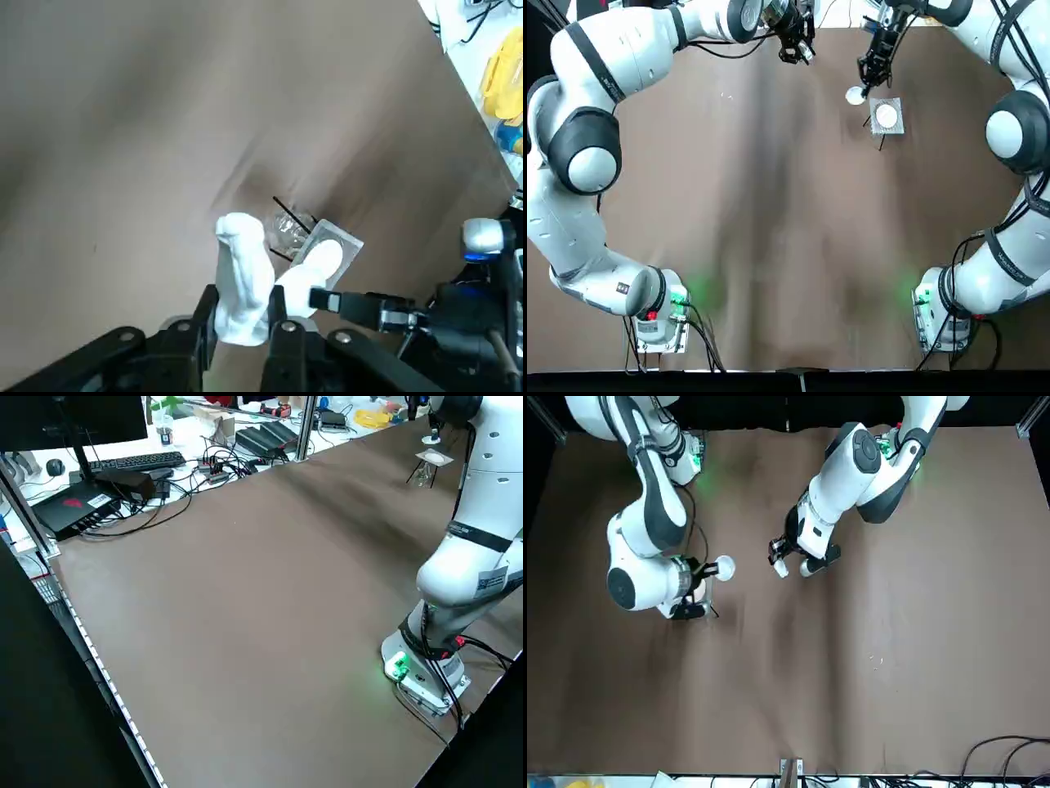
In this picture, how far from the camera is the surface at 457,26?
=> 63.1 centimeters
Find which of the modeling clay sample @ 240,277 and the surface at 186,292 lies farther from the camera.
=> The surface at 186,292
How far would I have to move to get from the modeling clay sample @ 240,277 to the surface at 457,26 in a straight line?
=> 74.3 centimeters
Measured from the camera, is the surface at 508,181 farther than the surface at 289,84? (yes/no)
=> Yes
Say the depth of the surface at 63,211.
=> 41.5 centimeters
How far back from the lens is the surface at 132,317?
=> 52.1 centimeters
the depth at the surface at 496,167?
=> 90.9 centimeters
